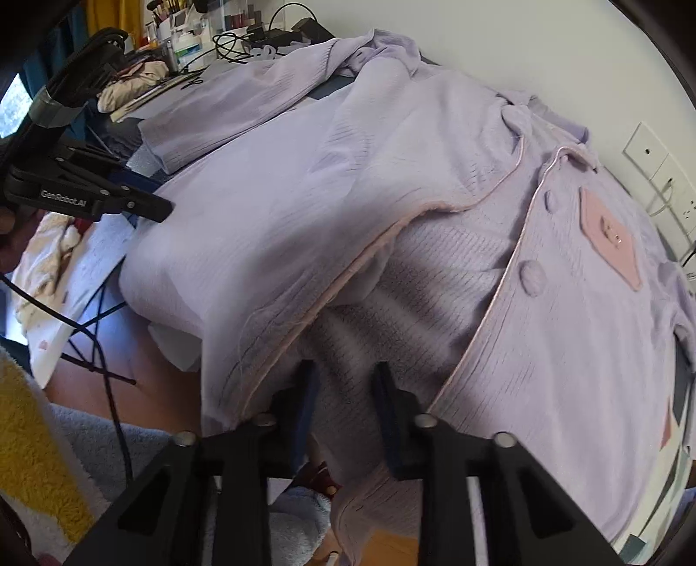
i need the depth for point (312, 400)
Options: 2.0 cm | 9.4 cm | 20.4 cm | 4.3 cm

9.4 cm

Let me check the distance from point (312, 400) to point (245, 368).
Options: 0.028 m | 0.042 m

0.028 m

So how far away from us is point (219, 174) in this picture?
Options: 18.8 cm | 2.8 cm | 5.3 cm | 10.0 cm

18.8 cm

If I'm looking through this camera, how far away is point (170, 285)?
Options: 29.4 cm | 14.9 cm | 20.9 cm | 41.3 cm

14.9 cm

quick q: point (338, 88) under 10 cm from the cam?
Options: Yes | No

No

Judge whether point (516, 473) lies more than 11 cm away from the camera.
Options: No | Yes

No

